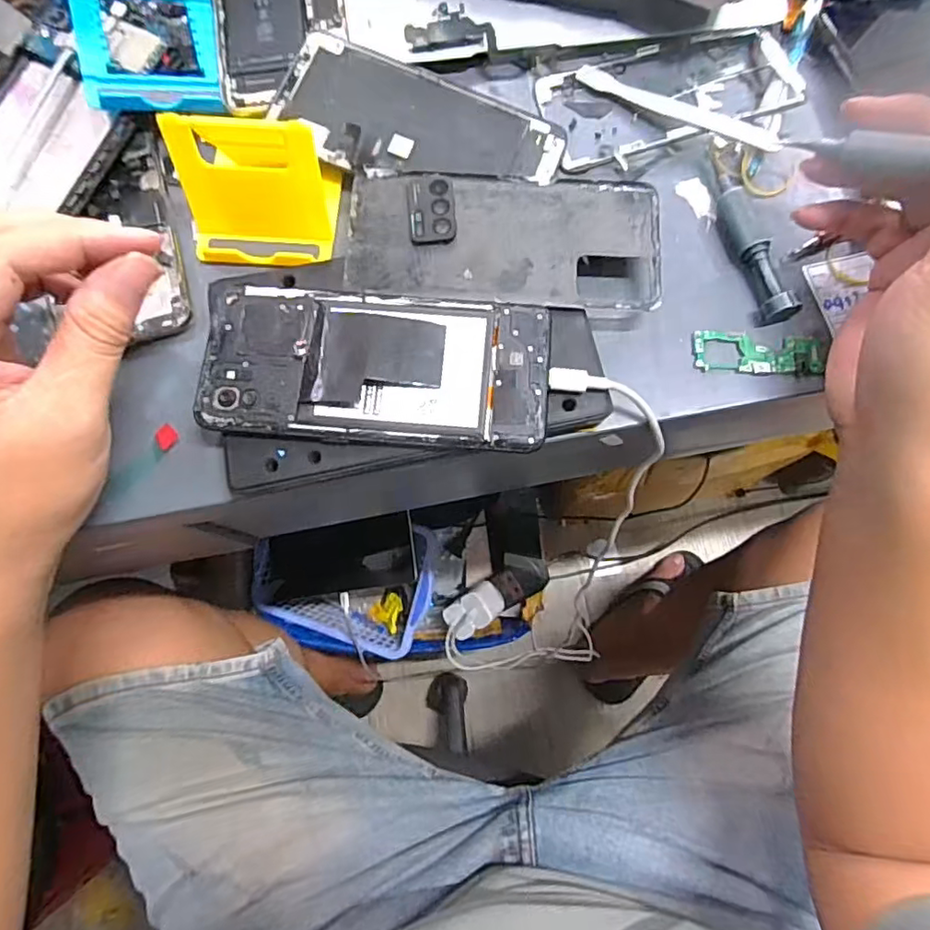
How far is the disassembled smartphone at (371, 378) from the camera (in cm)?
27.2
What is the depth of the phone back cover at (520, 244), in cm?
29.3
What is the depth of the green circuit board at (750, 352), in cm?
29.3
